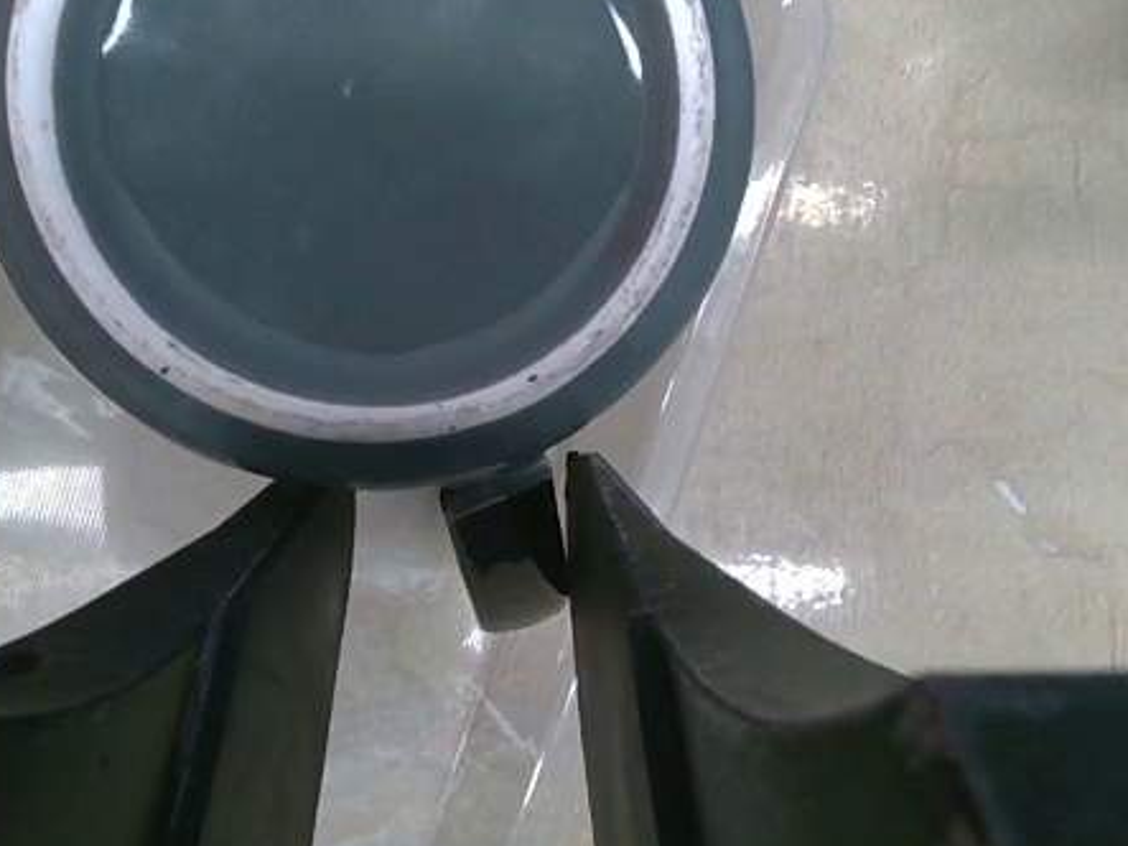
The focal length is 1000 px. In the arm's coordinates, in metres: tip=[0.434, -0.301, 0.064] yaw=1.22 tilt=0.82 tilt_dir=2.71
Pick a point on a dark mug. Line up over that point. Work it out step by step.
Dark mug: pixel (362, 100)
Spot straight below the gripper: (457, 475)
Offset right in the picture ~ -0.012 m
Offset up in the picture ~ 0.047 m
Picture right, in the arm's axes = (cos(yaw), sin(yaw)) = (cos(1.22), sin(1.22)) = (0.344, 0.939)
Picture up, in the arm's axes = (-sin(yaw), cos(yaw)) = (-0.939, 0.344)
Move = offset right * picture right + offset up * picture up = -0.012 * (0.344, 0.939) + 0.047 * (-0.939, 0.344) = (-0.048, 0.005) m
Target = tip + move = (0.434, -0.301) + (-0.048, 0.005) = (0.386, -0.296) m
Distance to move = sqrt((-0.048)**2 + 0.005**2) = 0.048 m
Lined up already (within 0.02 m)? 0.048 >= 0.02, so no
